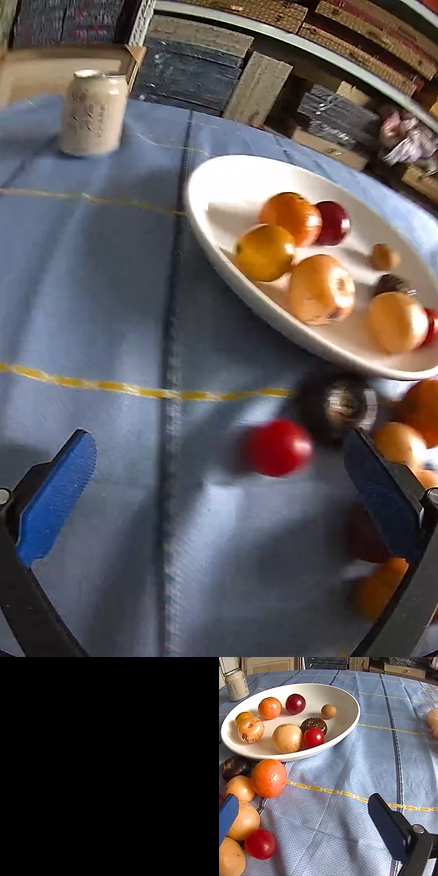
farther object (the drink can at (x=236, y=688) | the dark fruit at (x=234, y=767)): The drink can
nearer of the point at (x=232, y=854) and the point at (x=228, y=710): The point at (x=232, y=854)
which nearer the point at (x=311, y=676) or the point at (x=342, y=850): The point at (x=342, y=850)
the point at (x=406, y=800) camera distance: 18 cm
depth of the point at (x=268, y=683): 49 cm
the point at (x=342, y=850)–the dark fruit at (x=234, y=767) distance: 18 cm
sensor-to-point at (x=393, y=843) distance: 7 cm
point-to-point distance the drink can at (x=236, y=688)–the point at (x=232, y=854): 44 cm
